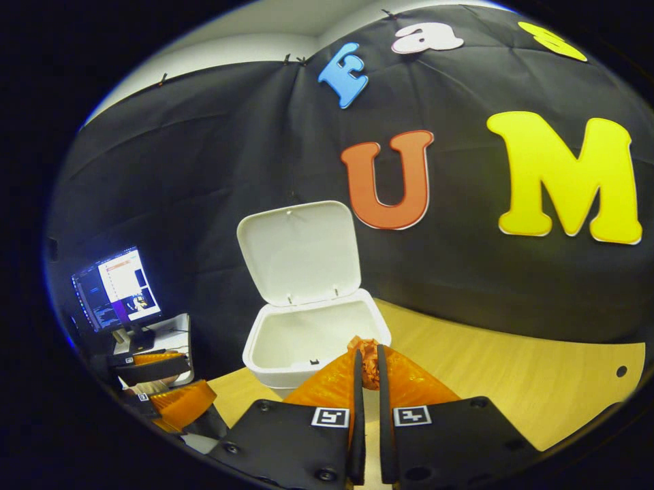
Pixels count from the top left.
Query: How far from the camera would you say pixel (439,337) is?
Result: 19.9 inches.
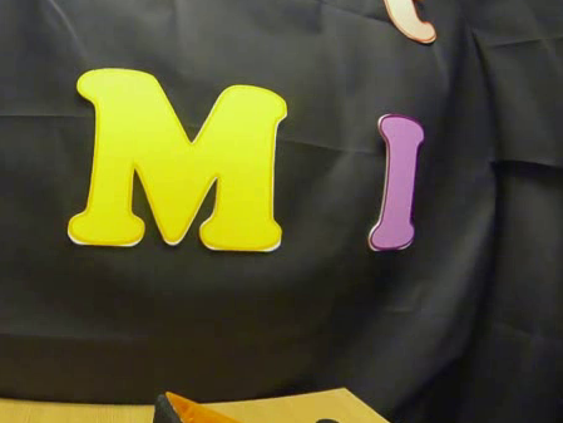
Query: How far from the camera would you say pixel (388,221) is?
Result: 31.3 inches.
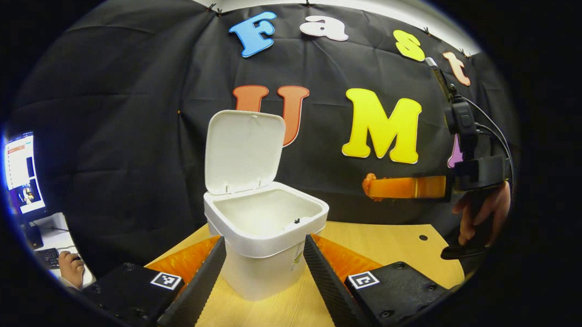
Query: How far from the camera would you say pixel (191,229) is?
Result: 29.7 inches.
